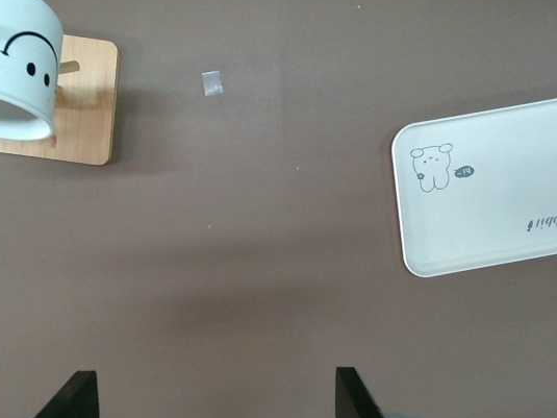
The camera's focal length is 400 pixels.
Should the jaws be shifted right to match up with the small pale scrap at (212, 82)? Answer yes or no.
No
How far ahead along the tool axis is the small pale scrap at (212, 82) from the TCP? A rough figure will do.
0.39 metres
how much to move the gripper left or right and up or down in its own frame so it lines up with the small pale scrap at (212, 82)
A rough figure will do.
0.03 metres left and 0.22 metres up
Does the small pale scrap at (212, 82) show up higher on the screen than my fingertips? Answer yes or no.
Yes
